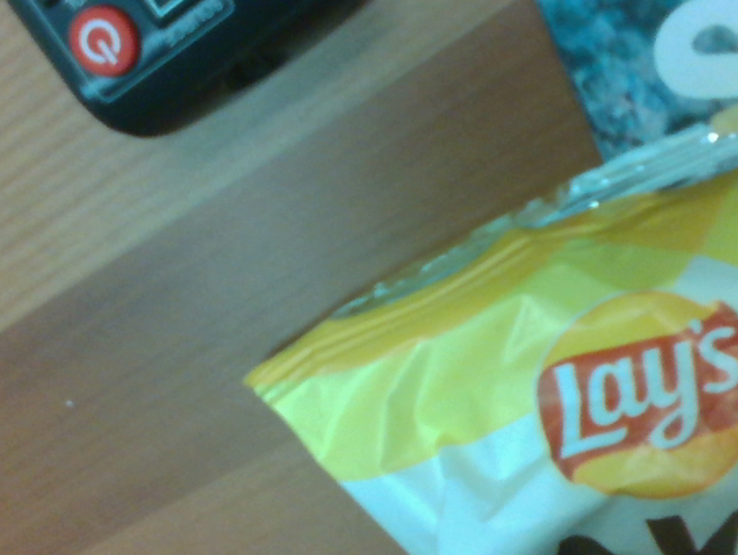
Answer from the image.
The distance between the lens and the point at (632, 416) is 11.9 cm.
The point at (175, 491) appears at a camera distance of 17.4 cm.
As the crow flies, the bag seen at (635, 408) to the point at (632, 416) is 0.1 cm.
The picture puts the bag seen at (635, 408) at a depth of 11.9 cm.
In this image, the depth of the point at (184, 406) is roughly 16.9 cm.
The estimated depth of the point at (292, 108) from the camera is 15.1 cm.
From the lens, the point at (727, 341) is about 11.6 cm away.
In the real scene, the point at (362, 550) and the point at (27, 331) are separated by 6.8 cm, point to point.
